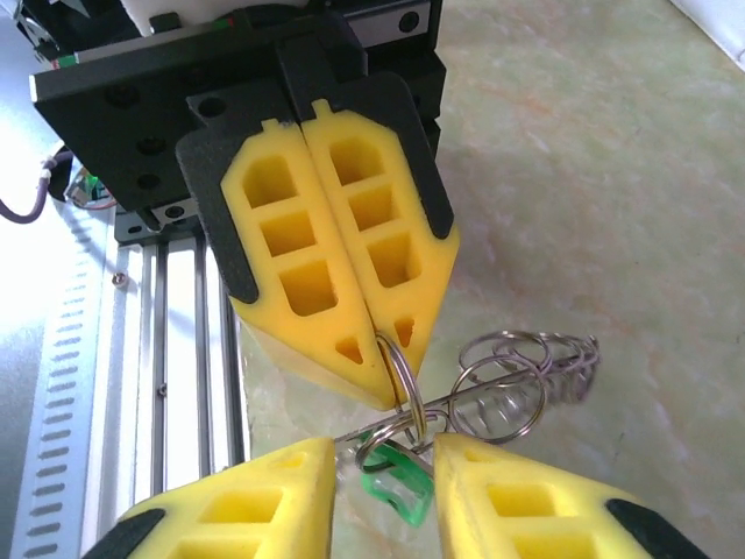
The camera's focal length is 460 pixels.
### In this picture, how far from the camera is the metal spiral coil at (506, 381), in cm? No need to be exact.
31 centimetres

